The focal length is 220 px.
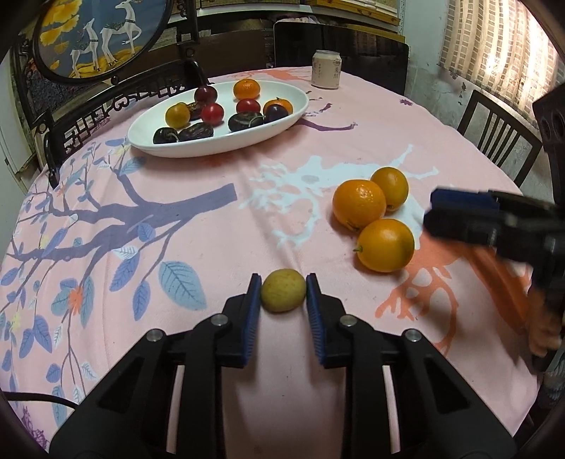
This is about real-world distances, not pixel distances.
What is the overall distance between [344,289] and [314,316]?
0.048 meters

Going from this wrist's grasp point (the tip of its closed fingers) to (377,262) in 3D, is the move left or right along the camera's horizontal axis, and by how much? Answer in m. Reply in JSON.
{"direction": "right", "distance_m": 0.059}

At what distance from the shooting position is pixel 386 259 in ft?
0.397

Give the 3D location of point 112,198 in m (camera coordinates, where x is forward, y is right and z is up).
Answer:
(0.183, -0.185, 0.028)

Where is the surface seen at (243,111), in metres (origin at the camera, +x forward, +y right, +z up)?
(0.255, -0.051, 0.147)

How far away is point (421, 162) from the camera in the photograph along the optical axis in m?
0.229

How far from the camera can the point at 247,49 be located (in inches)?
33.64

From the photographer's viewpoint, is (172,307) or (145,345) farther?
(172,307)

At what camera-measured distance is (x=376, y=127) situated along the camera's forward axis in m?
0.281

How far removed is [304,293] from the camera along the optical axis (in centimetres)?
11.7

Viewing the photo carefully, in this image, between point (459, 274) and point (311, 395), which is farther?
point (459, 274)

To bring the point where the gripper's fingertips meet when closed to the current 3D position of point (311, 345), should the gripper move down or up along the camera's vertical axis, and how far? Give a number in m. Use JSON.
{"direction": "down", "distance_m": 0.034}

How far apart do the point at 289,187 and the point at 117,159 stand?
0.813 ft

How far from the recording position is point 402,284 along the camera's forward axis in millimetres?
132

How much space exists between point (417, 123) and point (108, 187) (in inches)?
19.20

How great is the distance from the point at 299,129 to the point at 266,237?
17.4 centimetres

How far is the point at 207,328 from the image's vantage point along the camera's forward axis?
7.3 cm

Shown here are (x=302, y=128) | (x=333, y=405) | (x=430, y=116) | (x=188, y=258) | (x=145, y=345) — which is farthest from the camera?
(x=430, y=116)

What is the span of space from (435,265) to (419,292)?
0.031 meters

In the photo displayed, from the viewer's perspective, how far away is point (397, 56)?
1.135m

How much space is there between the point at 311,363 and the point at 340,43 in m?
2.487

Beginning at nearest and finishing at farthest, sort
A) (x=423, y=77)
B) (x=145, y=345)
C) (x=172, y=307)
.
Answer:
(x=145, y=345) → (x=172, y=307) → (x=423, y=77)

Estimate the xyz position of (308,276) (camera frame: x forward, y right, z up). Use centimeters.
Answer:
(11.9, 1.5, -3.0)

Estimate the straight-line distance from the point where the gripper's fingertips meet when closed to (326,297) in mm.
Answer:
39

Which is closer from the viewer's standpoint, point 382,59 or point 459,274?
point 459,274

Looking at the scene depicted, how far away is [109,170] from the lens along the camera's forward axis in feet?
0.709

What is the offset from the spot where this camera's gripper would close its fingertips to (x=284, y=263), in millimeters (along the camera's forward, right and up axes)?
(13, 2, 9)
